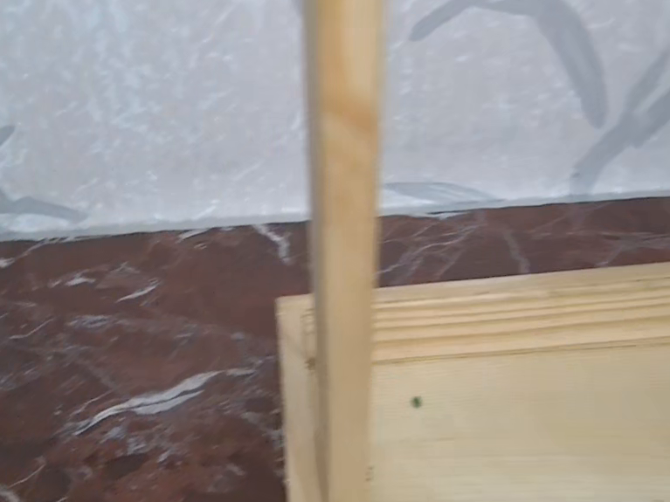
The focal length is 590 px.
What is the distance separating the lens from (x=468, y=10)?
1.594ft

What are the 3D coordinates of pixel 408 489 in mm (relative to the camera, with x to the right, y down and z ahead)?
(35, 117, 316)

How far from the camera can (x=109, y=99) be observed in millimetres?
486

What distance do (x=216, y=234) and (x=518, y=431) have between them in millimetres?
278

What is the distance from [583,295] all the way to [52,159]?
0.43 metres

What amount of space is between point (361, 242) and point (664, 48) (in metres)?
0.43

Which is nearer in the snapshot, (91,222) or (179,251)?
(179,251)

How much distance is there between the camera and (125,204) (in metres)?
0.54

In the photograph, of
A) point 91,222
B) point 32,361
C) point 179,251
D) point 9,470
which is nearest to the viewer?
point 9,470

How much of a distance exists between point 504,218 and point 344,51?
389 mm

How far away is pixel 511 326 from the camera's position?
0.38 m

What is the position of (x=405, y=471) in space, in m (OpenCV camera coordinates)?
(0.035, 0.111, 0.325)

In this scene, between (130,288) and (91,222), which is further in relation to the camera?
(91,222)

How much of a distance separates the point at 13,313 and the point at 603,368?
408mm

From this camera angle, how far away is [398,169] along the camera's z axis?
550mm

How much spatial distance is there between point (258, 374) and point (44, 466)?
145 mm

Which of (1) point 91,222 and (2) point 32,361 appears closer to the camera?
(2) point 32,361

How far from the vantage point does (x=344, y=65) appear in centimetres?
15.1

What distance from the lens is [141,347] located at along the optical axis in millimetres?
399

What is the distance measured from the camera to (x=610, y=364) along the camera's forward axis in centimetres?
38.7

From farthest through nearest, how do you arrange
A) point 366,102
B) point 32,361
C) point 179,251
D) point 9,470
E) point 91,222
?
point 91,222 > point 179,251 > point 32,361 > point 9,470 > point 366,102

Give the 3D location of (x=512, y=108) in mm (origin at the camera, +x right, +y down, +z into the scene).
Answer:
(134, -105, 531)

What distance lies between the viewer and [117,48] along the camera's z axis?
1.525 ft
